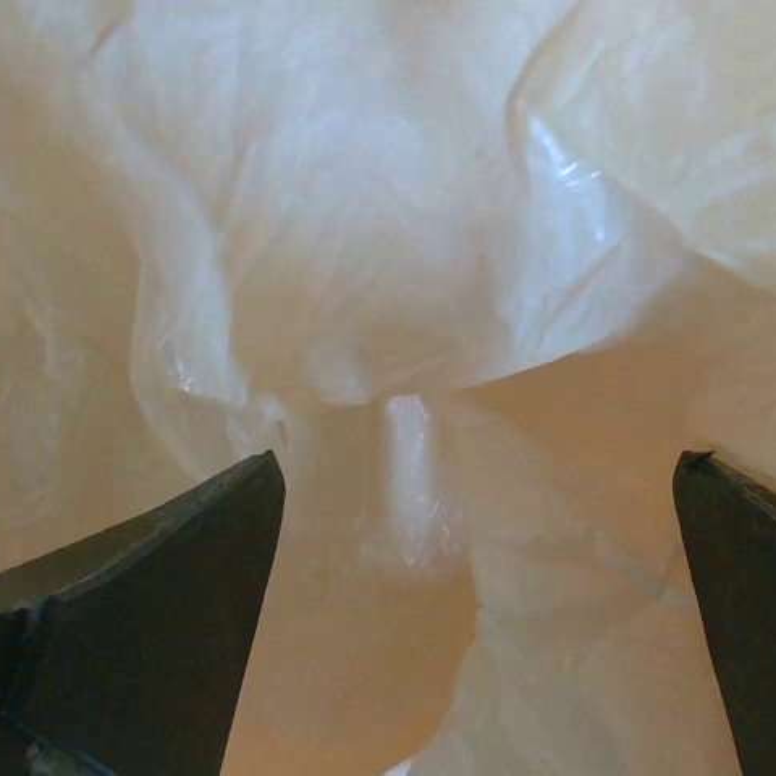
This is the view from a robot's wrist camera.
Distance between end-effector fingertips and the trash bag at (471, 251)? 51 mm
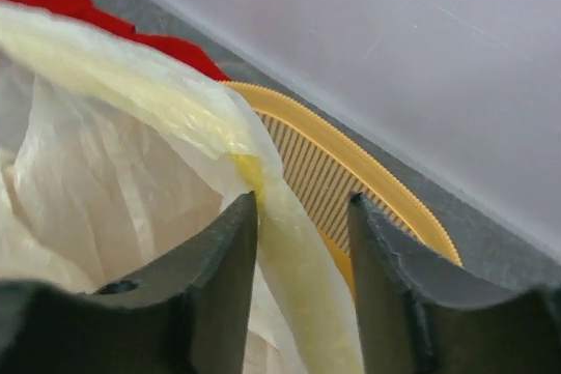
Distance between end-effector fingertips and the trash bag at (106, 149)? 169 mm
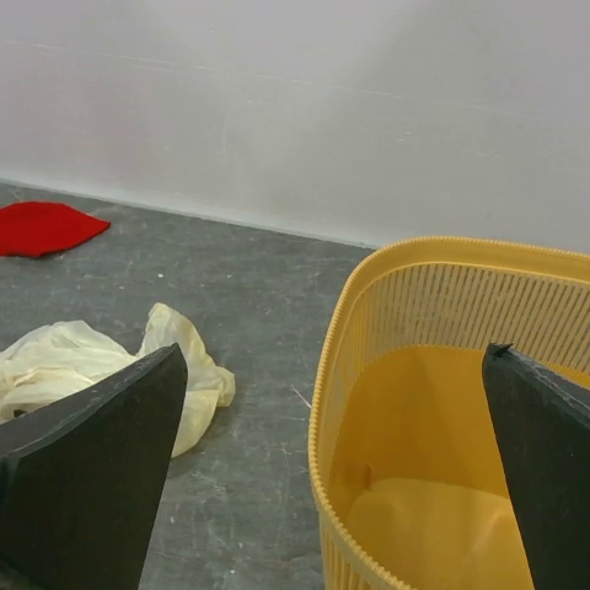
Distance between end-effector fingertips and the bin at (444, 295)? 254 mm
